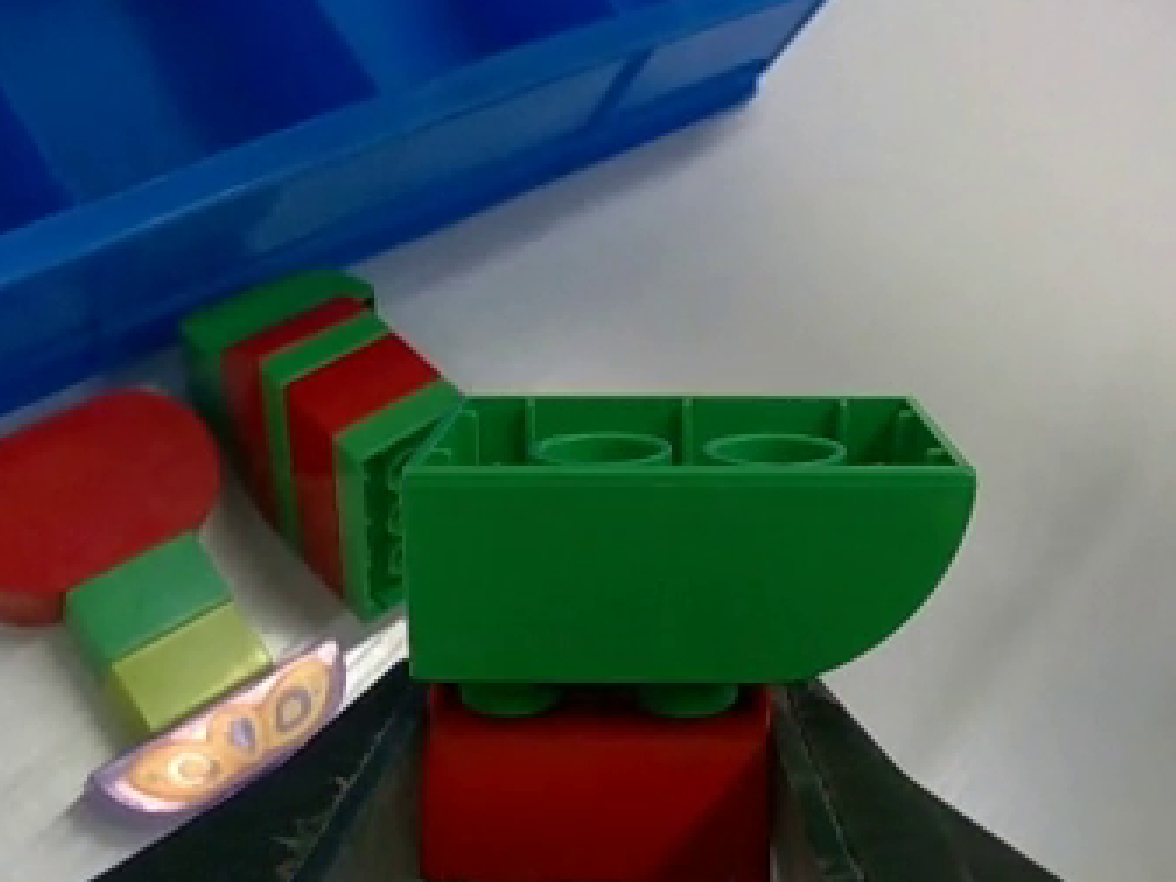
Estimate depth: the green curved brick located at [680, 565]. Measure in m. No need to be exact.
0.12 m
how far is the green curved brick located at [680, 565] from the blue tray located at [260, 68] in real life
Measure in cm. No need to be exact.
32 cm
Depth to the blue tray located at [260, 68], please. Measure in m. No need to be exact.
0.39 m
